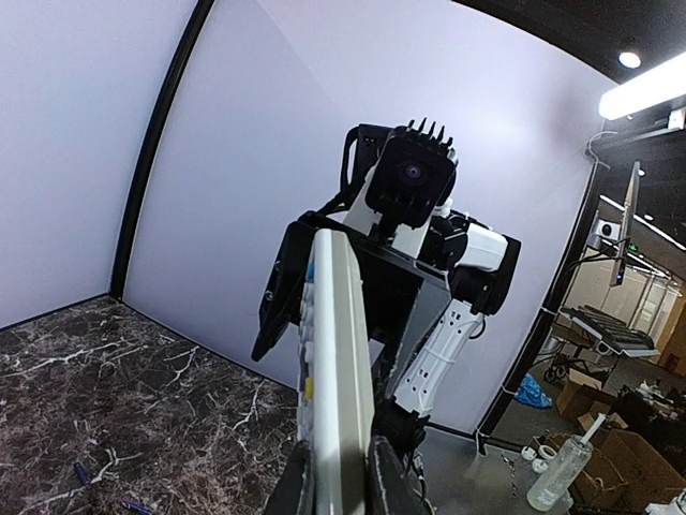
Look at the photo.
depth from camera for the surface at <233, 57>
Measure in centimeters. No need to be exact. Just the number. 77
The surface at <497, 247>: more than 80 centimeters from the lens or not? No
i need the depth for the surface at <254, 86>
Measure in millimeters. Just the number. 771
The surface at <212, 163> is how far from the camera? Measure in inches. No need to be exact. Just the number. 32
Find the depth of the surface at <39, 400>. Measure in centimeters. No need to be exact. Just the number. 42
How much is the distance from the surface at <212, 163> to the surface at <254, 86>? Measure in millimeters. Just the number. 206
